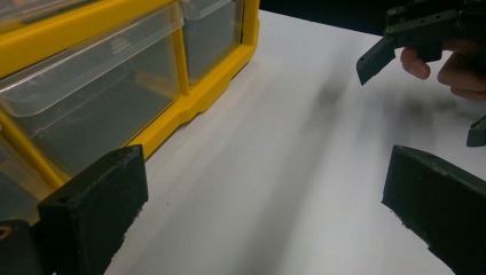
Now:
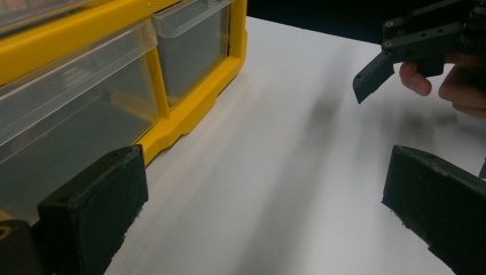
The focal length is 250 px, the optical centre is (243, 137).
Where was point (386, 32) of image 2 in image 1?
[389, 20]
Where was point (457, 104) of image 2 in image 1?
[455, 88]
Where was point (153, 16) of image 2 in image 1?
[180, 0]
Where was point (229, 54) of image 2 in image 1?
[242, 42]
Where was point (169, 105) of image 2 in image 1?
[189, 84]
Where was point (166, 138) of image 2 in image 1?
[186, 113]
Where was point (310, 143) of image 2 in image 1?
[315, 123]
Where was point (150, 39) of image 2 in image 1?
[177, 20]
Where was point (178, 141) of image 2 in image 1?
[195, 118]
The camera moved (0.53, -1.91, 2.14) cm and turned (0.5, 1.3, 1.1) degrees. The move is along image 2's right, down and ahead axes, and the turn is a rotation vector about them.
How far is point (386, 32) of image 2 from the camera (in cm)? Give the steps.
In image 1: (389, 20)
Lens distortion: small
Without the rotation = (389, 20) rotated by (-0.5, -1.3, -1.1) degrees = (379, 21)
Parallax in y = 21 − 32 = -11 px
Pixels from centre = 21 − 137 = -116 px
Depth = (focal length × move down − pixels from centre × move ahead) / parallax = (250 × (-1.91) − (-116) × 2.14) / (-11) = (-477.5 − (-248.24)) / (-11) = -229.26 / (-11) = 20.8 cm
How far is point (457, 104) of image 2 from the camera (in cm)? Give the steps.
In image 1: (455, 88)
Lens distortion: small
Without the rotation = (455, 88) rotated by (-0.5, -1.3, -1.1) degrees = (444, 87)
Parallax in y = 87 − 104 = -17 px
Pixels from centre = 87 − 137 = -50 px
Depth = (focal length × move down − pixels from centre × move ahead) / parallax = (250 × (-1.91) − (-50) × 2.14) / (-17) = (-477.5 − (-107)) / (-17) = -370.5 / (-17) = 21.8 cm
